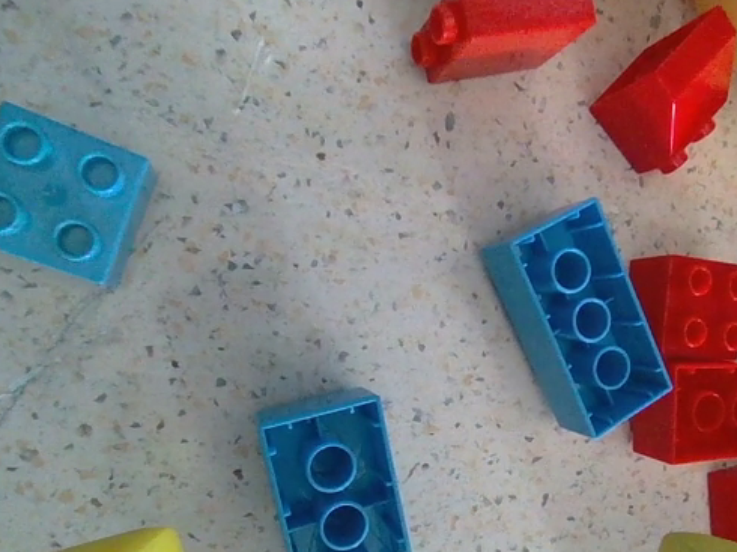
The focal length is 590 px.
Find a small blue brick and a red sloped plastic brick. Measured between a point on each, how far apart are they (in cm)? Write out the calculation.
Small blue brick: at (57, 197), depth: about 12.9 cm
Red sloped plastic brick: at (659, 107), depth: about 17.0 cm
Difference in the image plane: about 15.6 cm
Depth difference = 17.0 - 12.9 = 4.1 cm
Distance = sqrt(difference in the image plane^2 + depth difference^2) = sqrt(15.6^2 + 4.1^2) = 16.1 cm
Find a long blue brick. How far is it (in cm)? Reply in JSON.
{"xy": [325, 445], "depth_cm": 14.7}
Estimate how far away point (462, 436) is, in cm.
18.4
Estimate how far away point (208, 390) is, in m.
0.160
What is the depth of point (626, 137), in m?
0.188
